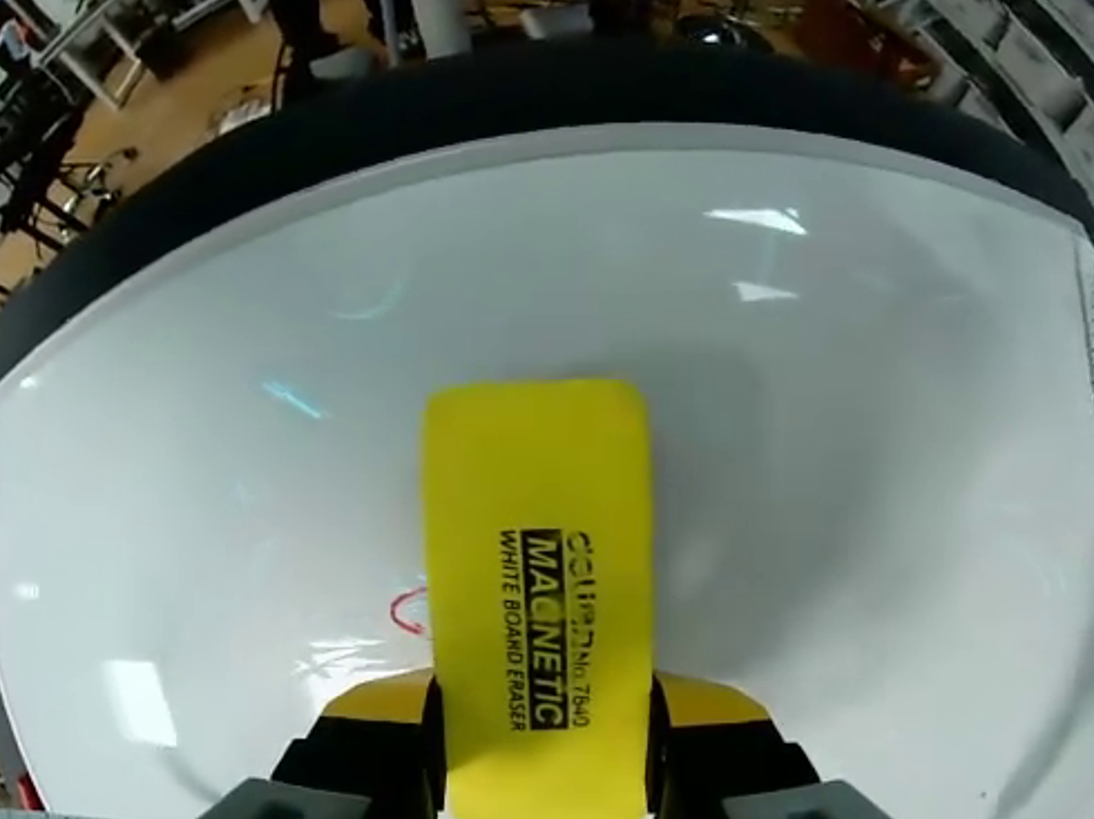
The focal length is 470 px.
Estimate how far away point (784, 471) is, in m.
0.123
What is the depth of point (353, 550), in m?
0.125
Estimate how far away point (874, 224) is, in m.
0.130
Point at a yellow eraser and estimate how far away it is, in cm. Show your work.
Pixel: (536, 465)
Edges: (429, 606), (650, 606)
Apparent size = 650 - 429 = 221 px
Real size ≈ 4.3 cm
Depth = focal length · real size / apparent size = 470 · 4.3 / 221 = 9.1 cm
